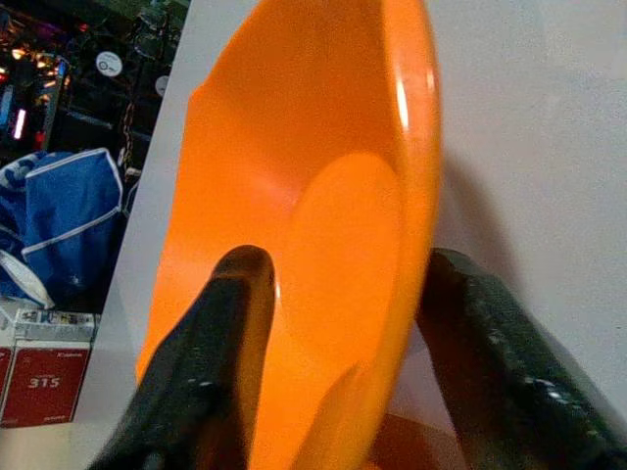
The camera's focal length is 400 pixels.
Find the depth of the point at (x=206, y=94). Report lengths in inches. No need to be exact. Somewhere near 8in.
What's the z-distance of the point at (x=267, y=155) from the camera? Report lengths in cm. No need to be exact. The point at (x=267, y=155) sits about 19cm away.
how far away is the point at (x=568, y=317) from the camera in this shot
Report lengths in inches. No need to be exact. The point at (x=568, y=317) sits about 4in away.
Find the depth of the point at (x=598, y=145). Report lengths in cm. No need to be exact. Roughly 10cm from the viewpoint.
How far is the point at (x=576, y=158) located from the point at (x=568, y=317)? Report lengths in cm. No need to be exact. Somewhere around 4cm.
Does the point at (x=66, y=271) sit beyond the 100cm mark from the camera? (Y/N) N.
